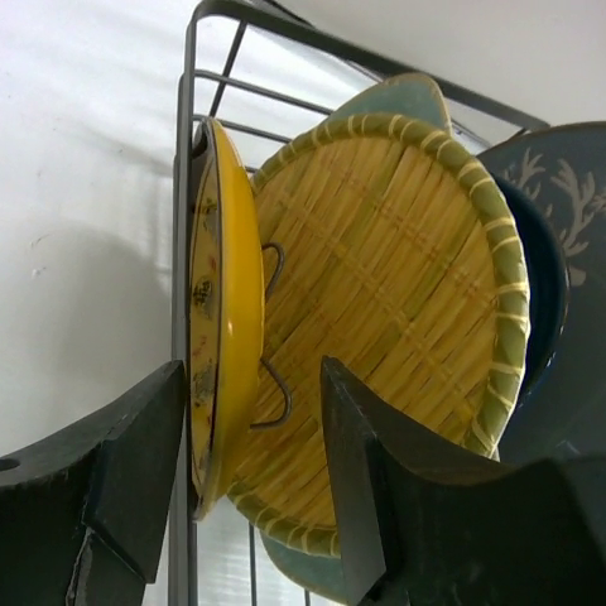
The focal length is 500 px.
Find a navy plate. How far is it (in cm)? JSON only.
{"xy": [543, 297], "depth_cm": 18.9}
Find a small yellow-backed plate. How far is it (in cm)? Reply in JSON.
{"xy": [220, 316], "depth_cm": 12.8}
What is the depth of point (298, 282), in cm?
22.7
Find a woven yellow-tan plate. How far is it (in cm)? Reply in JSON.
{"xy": [395, 278], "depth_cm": 18.5}
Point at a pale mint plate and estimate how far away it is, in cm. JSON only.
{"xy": [402, 95], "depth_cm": 20.6}
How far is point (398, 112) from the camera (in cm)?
20.6
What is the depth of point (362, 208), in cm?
20.0
